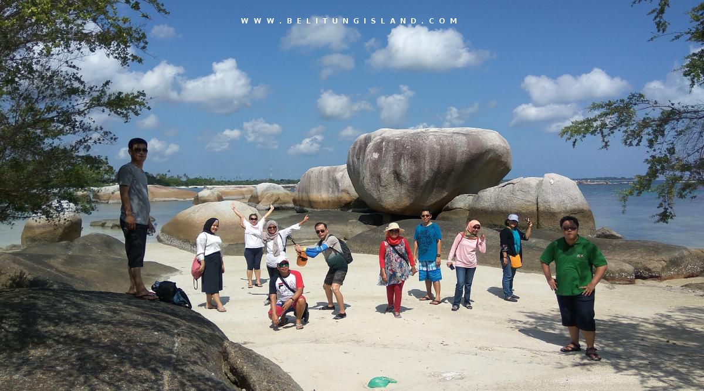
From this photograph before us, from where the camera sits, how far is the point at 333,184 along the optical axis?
3123 cm

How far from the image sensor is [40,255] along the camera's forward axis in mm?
9953

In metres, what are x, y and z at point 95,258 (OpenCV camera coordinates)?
(-5.19, 1.27, 10.98)

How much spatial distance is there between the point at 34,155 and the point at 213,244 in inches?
121

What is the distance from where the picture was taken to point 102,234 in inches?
591

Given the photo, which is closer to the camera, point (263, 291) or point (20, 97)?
point (20, 97)

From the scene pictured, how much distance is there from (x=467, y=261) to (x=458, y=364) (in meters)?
2.97

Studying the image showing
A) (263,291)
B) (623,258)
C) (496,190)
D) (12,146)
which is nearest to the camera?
(12,146)

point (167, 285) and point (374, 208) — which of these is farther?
point (374, 208)

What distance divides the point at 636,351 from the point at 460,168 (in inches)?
492

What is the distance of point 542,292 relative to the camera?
10141mm

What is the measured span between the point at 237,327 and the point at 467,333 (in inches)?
125

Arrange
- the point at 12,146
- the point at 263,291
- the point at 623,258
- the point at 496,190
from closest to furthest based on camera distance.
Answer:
the point at 12,146 → the point at 263,291 → the point at 623,258 → the point at 496,190

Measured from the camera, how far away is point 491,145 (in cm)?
1856

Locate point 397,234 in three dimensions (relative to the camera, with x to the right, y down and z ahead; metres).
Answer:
(0.69, 0.60, 8.23)

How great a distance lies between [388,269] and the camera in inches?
322

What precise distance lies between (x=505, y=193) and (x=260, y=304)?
10722 mm

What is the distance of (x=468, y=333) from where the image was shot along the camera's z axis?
7262mm

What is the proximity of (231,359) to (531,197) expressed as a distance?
1416 cm

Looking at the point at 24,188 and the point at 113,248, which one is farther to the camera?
the point at 113,248

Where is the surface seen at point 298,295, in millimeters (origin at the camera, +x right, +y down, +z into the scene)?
(-722, 1357, 7379)

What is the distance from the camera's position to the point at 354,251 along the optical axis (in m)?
15.4

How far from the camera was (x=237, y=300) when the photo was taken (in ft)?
30.7
